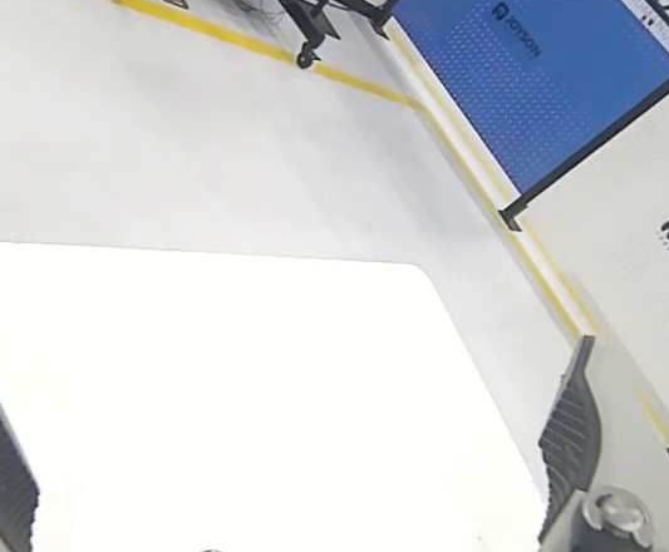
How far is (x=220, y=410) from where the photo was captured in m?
0.44

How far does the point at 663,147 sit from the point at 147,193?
234.7 centimetres

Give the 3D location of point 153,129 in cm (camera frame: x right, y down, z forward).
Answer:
(-50.8, -41.1, 167.8)

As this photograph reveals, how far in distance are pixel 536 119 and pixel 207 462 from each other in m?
3.09

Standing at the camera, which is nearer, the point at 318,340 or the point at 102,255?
the point at 102,255

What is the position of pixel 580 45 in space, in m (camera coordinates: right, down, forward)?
(1.171, -1.097, 2.990)

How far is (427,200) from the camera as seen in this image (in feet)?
9.00

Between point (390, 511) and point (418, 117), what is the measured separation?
2.95 m

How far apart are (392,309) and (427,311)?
0.07 meters

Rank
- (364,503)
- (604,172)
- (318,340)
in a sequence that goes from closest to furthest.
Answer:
(364,503) → (318,340) → (604,172)

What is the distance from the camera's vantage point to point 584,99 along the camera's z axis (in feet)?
9.80

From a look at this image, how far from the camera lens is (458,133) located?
3.44 meters

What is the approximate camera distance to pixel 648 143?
111.41 inches

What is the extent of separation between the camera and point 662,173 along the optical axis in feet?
9.18

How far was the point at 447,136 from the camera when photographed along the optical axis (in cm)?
342.4

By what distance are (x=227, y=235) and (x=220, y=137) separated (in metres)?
0.41

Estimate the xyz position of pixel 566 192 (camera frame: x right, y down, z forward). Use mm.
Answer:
(1146, -410, 3075)

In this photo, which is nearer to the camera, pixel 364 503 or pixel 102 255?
pixel 102 255

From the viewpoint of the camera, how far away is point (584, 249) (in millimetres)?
3039

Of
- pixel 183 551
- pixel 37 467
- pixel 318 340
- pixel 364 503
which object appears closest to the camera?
pixel 37 467

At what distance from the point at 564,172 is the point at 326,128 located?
1329 millimetres

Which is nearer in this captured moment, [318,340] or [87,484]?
[87,484]

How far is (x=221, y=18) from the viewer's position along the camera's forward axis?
234.0cm
